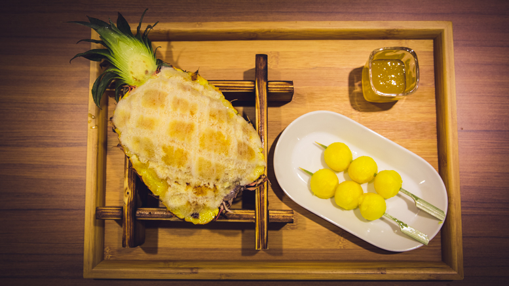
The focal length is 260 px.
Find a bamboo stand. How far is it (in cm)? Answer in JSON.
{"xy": [261, 209], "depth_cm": 24.4}
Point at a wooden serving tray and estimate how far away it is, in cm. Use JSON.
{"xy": [314, 89], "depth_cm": 29.9}
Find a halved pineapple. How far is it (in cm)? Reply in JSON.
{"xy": [175, 127], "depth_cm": 22.3}
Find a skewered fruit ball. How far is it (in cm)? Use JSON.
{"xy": [324, 183], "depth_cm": 26.8}
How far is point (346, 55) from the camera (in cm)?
30.0
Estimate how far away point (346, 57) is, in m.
0.30
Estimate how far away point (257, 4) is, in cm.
31.2
